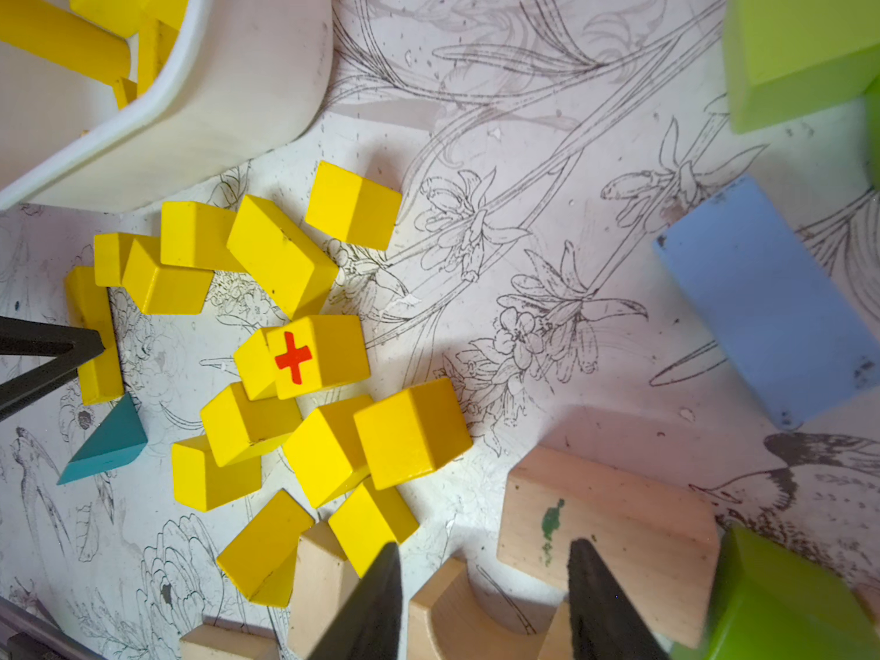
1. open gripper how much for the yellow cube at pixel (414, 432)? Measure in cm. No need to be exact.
approximately 4 cm
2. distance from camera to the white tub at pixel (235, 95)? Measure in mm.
approximately 155 mm
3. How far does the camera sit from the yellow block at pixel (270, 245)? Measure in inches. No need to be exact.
approximately 7 in
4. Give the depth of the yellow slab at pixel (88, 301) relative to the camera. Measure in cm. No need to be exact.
approximately 28 cm
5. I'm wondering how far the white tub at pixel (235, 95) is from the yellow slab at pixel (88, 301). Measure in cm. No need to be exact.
approximately 23 cm
